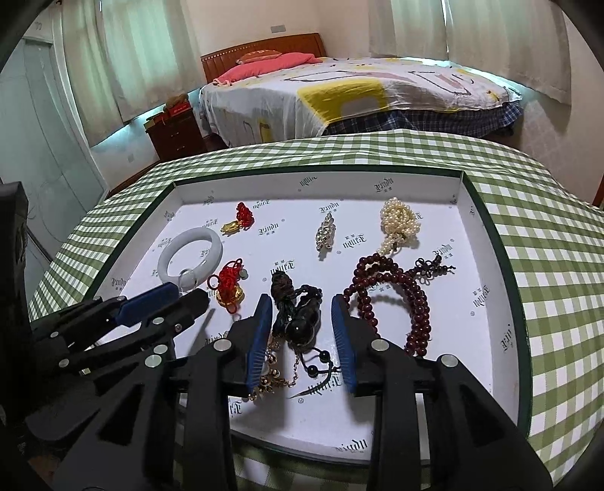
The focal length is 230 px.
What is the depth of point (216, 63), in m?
1.652
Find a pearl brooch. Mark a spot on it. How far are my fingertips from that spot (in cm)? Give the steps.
Where the fingertips would meet: pixel (304, 308), depth: about 12.9 cm
Pearl brooch: pixel (399, 224), depth: about 16.4 cm
Forward = object depth - fingertip depth = 16.4 - 12.9 = 3.5 cm
Right of the fingertips: about 7.2 cm
Down from the fingertips: about -5.1 cm
Total distance = sqrt(forward^2 + right^2 + down^2) = sqrt(3.5^2 + 7.2^2 + (-5.1)^2) = 9.5 cm
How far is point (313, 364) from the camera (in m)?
0.121
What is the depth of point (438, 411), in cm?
4.9
